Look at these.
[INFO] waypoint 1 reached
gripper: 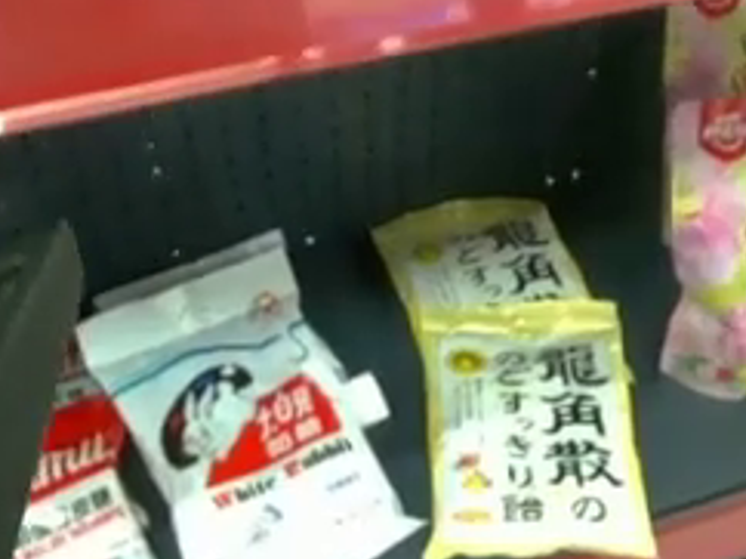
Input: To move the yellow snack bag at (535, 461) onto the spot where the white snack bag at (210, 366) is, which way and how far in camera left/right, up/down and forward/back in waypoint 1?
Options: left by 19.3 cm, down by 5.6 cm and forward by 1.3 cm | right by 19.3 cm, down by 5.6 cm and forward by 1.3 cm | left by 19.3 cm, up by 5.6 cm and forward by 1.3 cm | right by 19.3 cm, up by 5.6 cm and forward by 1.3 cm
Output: left by 19.3 cm, up by 5.6 cm and forward by 1.3 cm
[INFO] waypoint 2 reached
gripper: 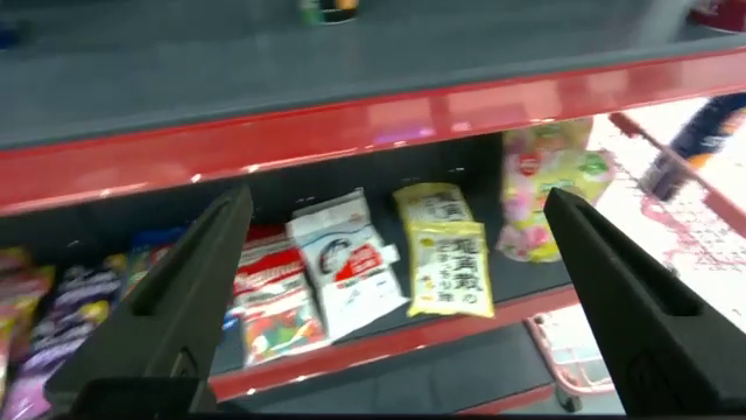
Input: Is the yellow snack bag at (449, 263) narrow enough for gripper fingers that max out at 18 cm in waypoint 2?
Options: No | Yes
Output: Yes
